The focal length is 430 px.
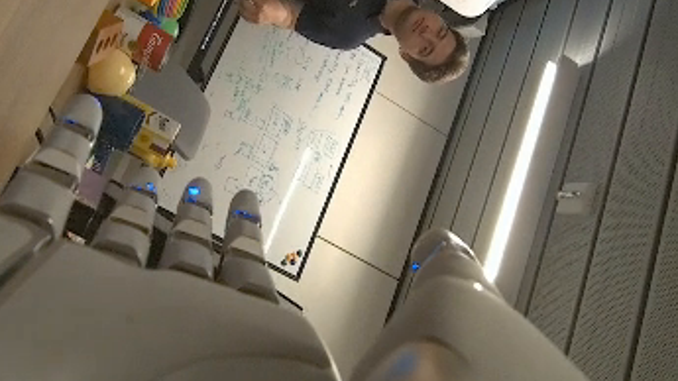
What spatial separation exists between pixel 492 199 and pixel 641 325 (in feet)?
2.828

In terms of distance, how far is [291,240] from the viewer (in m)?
2.125

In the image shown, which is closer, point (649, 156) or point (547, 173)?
point (649, 156)

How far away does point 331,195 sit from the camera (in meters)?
2.236

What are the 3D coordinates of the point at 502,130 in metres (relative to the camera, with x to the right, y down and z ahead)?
(0.830, -0.298, 2.428)

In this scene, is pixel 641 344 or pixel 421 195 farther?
pixel 421 195

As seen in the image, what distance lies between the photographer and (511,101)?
8.065ft

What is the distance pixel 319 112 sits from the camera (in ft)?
7.244

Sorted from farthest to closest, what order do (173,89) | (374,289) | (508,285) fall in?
1. (374,289)
2. (508,285)
3. (173,89)

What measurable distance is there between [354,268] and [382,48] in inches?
46.98

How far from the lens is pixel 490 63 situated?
2.773 metres

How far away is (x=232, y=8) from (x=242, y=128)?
21.93 inches

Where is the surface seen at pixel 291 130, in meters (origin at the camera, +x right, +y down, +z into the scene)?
(-0.246, -0.278, 2.134)

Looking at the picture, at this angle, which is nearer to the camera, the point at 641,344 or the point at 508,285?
the point at 641,344

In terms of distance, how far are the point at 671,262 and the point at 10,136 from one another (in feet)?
5.712

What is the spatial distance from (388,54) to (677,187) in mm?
1495

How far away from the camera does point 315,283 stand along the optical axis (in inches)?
95.24

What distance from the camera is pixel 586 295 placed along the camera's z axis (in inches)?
66.13

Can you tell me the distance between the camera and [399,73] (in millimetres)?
2641

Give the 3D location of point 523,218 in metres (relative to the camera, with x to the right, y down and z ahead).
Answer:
(0.749, 0.104, 1.964)

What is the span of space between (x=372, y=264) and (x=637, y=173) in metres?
1.286

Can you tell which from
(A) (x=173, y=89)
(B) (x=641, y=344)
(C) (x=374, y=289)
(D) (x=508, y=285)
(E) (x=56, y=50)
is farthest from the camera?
(C) (x=374, y=289)

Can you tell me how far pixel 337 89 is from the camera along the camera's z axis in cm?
225.7
